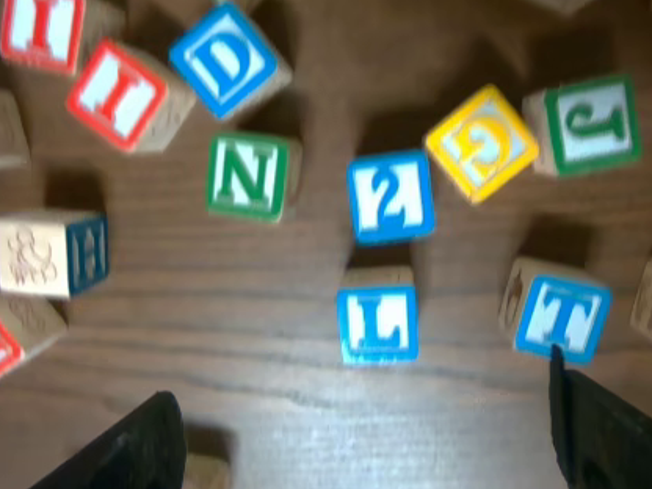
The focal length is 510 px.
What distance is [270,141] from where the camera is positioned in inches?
7.32

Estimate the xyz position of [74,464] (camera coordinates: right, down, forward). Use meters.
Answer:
(-0.034, 0.030, 0.071)

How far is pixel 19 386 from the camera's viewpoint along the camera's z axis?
0.256 m

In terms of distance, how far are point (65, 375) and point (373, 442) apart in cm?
15.2

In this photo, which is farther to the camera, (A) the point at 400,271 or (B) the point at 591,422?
(A) the point at 400,271

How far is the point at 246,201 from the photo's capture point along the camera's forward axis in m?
0.191

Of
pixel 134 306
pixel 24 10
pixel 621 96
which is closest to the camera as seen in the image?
pixel 621 96

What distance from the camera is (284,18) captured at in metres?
0.206

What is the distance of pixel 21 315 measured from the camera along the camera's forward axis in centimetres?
22.5

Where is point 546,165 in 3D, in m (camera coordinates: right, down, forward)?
(0.083, -0.030, 0.187)

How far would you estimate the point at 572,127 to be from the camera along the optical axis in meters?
0.171

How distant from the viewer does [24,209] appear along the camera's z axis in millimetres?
237

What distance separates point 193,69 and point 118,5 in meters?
0.060

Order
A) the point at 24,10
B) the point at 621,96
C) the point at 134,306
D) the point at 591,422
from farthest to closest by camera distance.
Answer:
the point at 134,306 > the point at 24,10 > the point at 621,96 > the point at 591,422

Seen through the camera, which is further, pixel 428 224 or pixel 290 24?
pixel 290 24

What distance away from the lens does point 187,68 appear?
184 millimetres

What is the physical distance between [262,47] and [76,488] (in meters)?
0.152

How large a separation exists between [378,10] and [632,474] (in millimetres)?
184

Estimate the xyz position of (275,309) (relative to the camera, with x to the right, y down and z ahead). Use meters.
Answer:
(-0.022, 0.029, 0.231)

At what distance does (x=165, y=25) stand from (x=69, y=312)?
137mm

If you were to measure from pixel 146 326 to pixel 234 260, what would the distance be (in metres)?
0.054

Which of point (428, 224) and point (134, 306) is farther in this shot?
point (134, 306)

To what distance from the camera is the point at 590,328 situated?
184 mm
